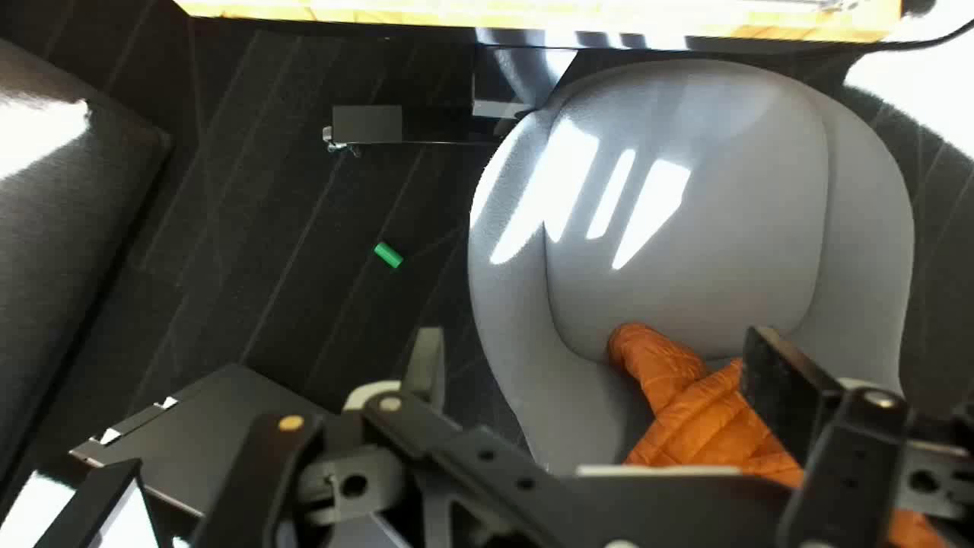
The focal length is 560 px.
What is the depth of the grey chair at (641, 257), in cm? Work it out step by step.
Real span: about 70.4 cm
Endpoints: (471, 298), (907, 193)
Apparent span = sqrt((907 - 471)^2 + (298 - 193)^2) = 448 px
Distance = focal length * real span / apparent span = 560 * 70.4 / 448 = 88.0 cm
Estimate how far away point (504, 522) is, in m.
0.08
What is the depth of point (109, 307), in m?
1.17
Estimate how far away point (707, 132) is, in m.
0.86
